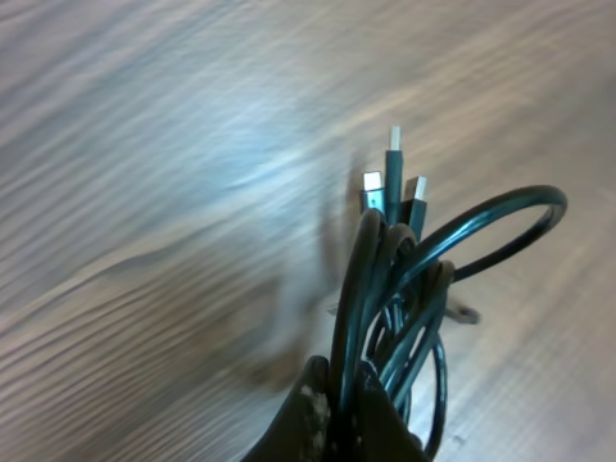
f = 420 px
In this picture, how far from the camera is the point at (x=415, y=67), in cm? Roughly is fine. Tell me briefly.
It's about 26 cm away.
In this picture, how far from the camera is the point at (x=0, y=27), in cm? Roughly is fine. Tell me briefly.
It's about 22 cm away.
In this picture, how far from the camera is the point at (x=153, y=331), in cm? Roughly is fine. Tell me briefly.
It's about 22 cm away.
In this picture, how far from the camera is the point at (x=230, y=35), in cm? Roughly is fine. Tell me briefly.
It's about 24 cm away.
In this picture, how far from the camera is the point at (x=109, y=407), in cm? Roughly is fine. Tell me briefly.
It's about 22 cm away.
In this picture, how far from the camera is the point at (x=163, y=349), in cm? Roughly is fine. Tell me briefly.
It's about 22 cm away.
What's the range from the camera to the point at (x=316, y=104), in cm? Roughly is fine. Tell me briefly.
The point at (x=316, y=104) sits about 24 cm away.
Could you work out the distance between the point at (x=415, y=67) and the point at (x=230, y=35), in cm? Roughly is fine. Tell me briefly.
It's about 11 cm.
